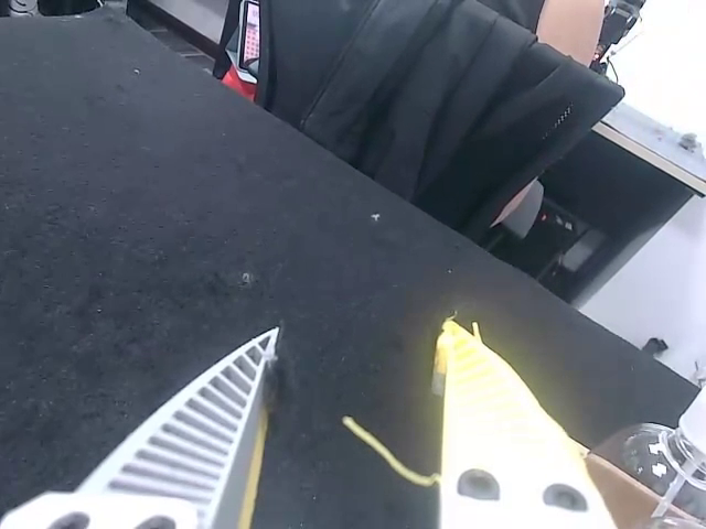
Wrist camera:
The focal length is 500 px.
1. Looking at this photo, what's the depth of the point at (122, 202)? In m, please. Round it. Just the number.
0.31
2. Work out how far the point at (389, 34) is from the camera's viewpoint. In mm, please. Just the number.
519
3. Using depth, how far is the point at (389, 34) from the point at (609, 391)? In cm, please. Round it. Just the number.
39
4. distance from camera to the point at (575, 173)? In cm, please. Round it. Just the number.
170
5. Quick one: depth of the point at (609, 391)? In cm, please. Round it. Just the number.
37
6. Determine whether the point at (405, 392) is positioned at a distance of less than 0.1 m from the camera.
no
